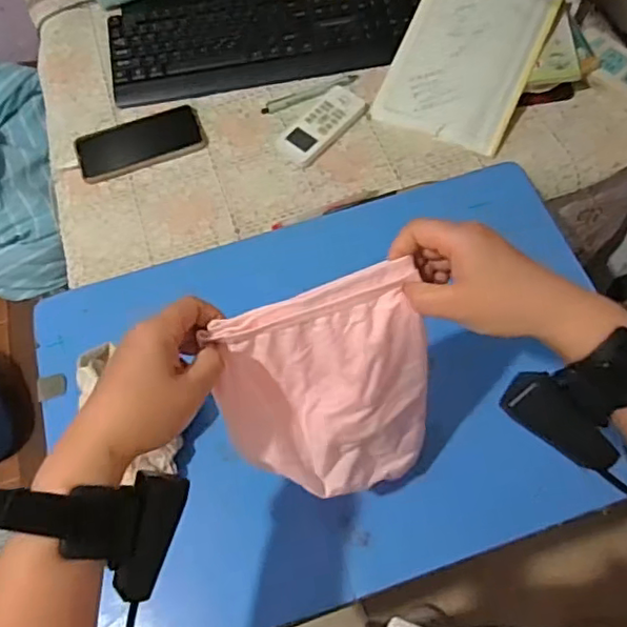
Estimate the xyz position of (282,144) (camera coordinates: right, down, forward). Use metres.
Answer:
(-0.040, -0.222, 0.792)

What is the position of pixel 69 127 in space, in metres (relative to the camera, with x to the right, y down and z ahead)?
(-0.333, -0.256, 0.838)

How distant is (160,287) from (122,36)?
39.5 centimetres

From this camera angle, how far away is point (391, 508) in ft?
1.942

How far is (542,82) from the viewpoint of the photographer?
2.585 feet

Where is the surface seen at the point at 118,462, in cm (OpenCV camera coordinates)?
(-10.6, 8.1, 34.3)

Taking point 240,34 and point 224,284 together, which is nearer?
point 224,284

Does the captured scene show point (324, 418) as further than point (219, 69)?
No

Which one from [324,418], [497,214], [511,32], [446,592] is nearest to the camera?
[324,418]

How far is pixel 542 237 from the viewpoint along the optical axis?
2.307 ft

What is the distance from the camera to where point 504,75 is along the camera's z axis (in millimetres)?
788

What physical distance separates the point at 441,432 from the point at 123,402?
0.354 meters

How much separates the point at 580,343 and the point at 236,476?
374 millimetres

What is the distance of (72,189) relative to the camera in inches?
31.06

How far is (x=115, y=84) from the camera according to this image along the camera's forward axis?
84.8 centimetres

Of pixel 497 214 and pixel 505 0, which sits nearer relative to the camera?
pixel 497 214

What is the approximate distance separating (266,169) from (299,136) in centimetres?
6.2

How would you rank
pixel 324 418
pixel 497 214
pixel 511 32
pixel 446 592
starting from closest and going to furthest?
1. pixel 324 418
2. pixel 497 214
3. pixel 511 32
4. pixel 446 592

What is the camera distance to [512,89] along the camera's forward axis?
78.2 cm

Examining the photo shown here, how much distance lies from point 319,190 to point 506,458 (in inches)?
15.32

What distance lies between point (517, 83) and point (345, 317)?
0.531m

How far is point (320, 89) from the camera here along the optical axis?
84.3cm

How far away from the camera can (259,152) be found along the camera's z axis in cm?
80.3
